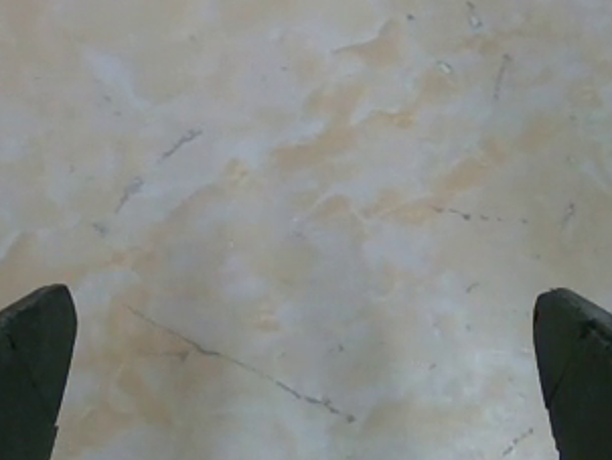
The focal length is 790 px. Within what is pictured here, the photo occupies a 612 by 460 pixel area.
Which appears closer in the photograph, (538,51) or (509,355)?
(509,355)

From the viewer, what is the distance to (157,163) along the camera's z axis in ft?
0.850

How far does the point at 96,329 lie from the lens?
0.803ft

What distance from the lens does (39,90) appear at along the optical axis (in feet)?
0.844

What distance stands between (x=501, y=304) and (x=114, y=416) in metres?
0.132

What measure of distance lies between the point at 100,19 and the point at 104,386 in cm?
12.2

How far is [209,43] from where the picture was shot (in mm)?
272

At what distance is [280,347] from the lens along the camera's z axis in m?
0.254

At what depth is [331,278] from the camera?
0.860ft

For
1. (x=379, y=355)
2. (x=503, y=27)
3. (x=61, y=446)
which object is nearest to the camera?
(x=61, y=446)

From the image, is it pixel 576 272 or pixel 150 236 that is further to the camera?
pixel 576 272

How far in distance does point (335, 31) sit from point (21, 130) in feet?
0.371

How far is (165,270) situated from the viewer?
0.828 feet

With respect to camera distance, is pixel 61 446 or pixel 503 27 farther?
pixel 503 27

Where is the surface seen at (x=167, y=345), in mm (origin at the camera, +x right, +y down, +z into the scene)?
(-43, 36, 248)

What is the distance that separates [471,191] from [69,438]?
0.155 m

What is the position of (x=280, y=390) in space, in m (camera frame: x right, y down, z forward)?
(-0.008, 0.050, 0.251)

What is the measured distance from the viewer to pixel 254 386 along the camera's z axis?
25.0cm

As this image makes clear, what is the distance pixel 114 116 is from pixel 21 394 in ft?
0.497

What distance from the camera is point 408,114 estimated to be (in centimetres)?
28.0

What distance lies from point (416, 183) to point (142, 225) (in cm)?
9.4

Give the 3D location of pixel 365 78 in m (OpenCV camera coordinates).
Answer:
(0.021, -0.054, 0.280)

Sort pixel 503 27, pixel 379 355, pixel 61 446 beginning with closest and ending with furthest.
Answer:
1. pixel 61 446
2. pixel 379 355
3. pixel 503 27
